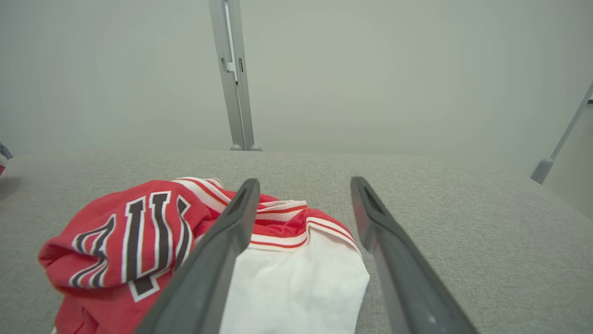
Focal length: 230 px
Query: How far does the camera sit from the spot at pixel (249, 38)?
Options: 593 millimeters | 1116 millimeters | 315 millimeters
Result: 593 millimeters
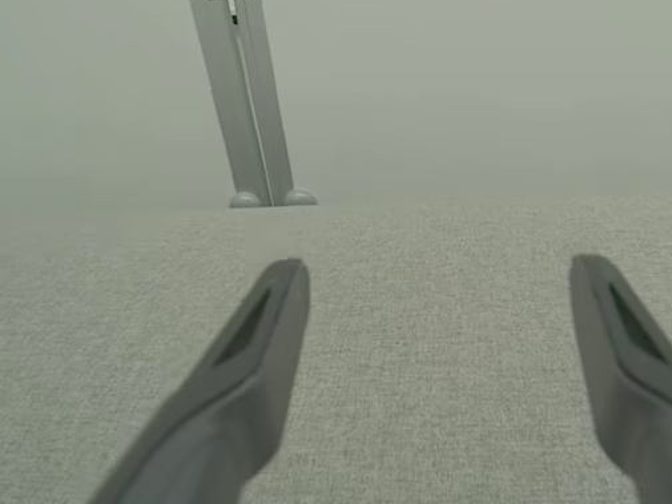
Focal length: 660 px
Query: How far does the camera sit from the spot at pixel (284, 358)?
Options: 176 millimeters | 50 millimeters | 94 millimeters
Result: 94 millimeters
